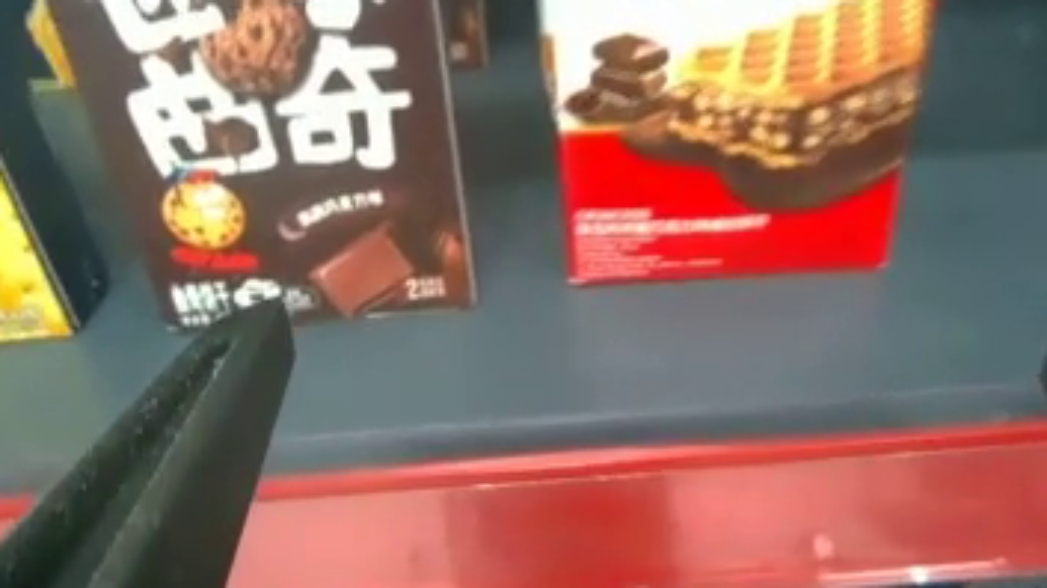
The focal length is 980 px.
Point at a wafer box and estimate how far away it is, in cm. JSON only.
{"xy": [740, 46], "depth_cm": 25.3}
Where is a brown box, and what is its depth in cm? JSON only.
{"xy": [250, 72], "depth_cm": 23.7}
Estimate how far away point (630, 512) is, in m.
0.244
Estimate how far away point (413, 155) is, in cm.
25.6
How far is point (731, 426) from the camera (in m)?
0.249
